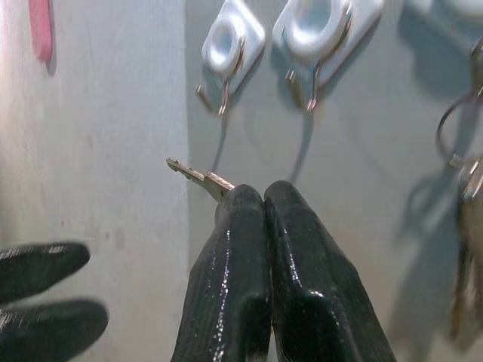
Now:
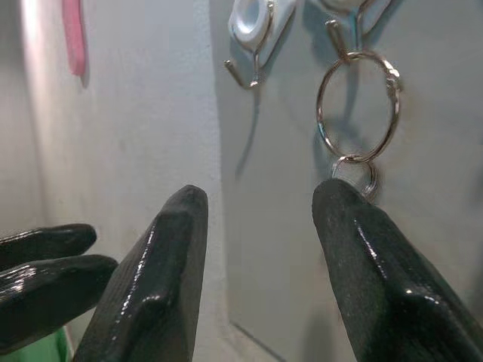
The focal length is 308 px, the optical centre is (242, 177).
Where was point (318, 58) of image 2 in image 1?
[281, 99]
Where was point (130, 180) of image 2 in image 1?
[97, 178]
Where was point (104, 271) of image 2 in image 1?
moved
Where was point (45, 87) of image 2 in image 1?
[4, 65]
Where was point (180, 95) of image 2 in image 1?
[152, 104]
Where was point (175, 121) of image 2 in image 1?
[145, 128]
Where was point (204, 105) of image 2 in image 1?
[174, 119]
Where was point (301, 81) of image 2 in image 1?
[265, 117]
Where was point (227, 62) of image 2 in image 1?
[199, 85]
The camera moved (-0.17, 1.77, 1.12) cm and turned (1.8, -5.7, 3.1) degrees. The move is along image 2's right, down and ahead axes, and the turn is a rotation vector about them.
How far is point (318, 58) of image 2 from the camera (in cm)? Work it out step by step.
In image 1: (281, 99)
Lens distortion: small
Corrected for the turn = (281, 99) rotated by (-1.8, 5.7, -3.1) degrees = (308, 105)
Parallax in y = 105 - 58 = 47 px
Pixels from centre = 105 - 177 = -72 px
Depth = (focal length · move down - pixels from centre · move ahead) / parallax = (308 · 1.77 - (-72) · 1.12) / 47 = (545.16 - (-80.64)) / 47 = 625.8 / 47 = 13.3 cm
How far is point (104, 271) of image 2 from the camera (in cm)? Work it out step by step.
In image 1: it moved, so can't triangulate
Estimated depth ≈ 12.7 cm
